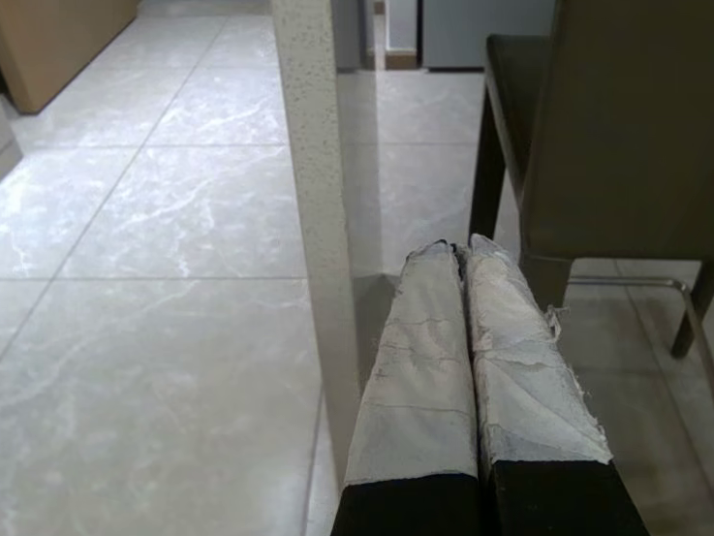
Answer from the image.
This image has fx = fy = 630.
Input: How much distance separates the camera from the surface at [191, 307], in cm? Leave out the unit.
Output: 132.3
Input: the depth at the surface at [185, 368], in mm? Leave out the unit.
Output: 1184
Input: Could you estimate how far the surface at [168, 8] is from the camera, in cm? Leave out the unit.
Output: 295.8
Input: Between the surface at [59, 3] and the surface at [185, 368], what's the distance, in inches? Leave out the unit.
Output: 66.1
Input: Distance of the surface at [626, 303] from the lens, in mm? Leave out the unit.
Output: 1258
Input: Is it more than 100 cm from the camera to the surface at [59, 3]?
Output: Yes.
